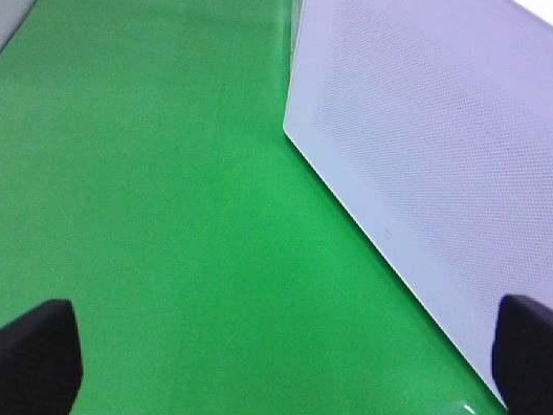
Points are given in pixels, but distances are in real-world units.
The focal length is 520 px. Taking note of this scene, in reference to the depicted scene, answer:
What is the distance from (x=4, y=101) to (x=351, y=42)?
14.78 inches

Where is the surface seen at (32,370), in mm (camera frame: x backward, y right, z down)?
(-101, -46, 31)

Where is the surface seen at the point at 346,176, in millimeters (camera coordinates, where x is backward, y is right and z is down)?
(-458, 62, -28)

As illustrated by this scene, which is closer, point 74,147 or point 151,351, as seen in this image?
point 151,351

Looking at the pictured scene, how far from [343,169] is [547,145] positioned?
0.666 ft

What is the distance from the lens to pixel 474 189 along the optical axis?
327mm

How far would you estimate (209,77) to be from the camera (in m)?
0.60

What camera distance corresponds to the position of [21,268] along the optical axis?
1.376 feet

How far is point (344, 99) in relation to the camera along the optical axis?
0.42 metres

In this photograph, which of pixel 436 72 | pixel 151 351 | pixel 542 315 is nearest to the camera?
pixel 542 315

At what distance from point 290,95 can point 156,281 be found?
21.6 centimetres

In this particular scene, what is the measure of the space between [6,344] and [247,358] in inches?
11.75

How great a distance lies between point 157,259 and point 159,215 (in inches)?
1.87

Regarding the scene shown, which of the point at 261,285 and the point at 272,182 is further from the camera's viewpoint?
the point at 272,182

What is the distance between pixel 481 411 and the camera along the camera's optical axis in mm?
364

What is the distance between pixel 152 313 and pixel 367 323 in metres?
0.17

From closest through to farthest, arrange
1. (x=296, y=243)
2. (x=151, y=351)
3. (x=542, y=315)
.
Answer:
(x=542, y=315)
(x=151, y=351)
(x=296, y=243)

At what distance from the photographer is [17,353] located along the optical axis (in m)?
0.10

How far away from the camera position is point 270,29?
2.207ft

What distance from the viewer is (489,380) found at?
0.37m

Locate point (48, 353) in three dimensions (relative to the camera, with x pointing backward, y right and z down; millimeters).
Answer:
(-106, -46, 29)

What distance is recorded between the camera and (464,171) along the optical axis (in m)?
0.33

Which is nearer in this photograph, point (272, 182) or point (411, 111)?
point (411, 111)
